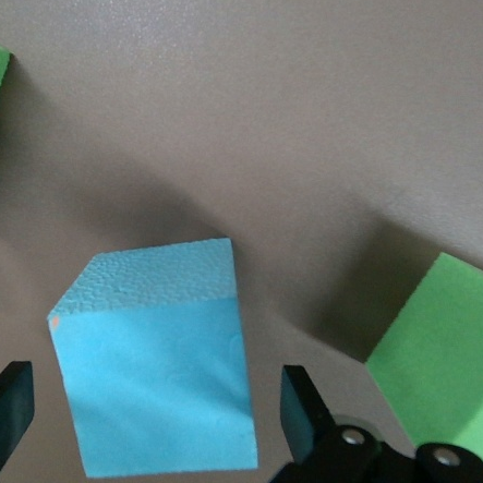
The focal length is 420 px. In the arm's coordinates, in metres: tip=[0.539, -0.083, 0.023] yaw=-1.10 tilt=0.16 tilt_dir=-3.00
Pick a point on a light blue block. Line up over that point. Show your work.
Light blue block: at (155, 363)
Spot straight below the gripper: (157, 385)
Gap right in the picture ≈ 0.004 m
Gap up in the picture ≈ 0.027 m
Picture right, in the arm's axes = (cos(yaw), sin(yaw)) = (cos(-1.10), sin(-1.10)) = (0.454, -0.891)
Picture up, in the arm's axes = (-sin(yaw), cos(yaw)) = (0.891, 0.454)
Move = gap right · picture right + gap up · picture up = 0.004 · (0.454, -0.891) + 0.027 · (0.891, 0.454) = (0.026, 0.009) m
Goal = tip + move = (0.539, -0.083) + (0.026, 0.009) = (0.565, -0.074) m
Length of the move = √(0.026² + 0.009²) = 0.028 m
Already lined up (within 0.02 m)? 0.028 ≥ 0.02, so no
